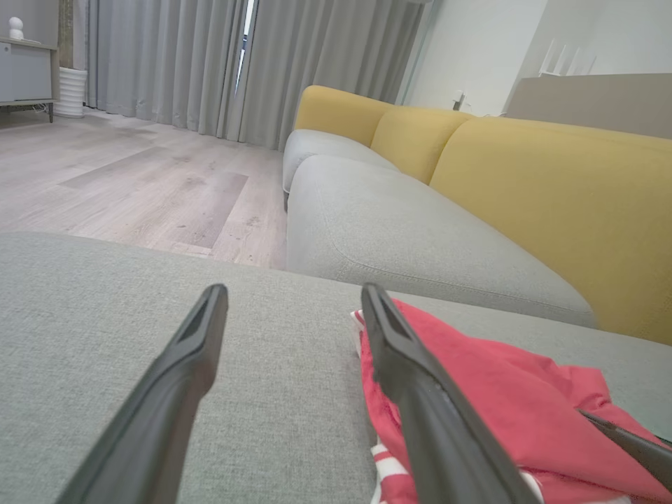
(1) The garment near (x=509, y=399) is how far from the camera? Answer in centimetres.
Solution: It's 21.5 cm away.
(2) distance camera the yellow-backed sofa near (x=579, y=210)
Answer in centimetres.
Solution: 86.5 cm from the camera.
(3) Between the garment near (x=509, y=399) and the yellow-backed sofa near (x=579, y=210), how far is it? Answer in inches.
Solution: Close to 32.2 in.
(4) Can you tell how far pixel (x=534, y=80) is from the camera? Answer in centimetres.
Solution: About 162.8 cm from the camera.
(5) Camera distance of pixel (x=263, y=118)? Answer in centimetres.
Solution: 338.7 cm, roughly.
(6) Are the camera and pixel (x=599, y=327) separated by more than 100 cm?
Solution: No
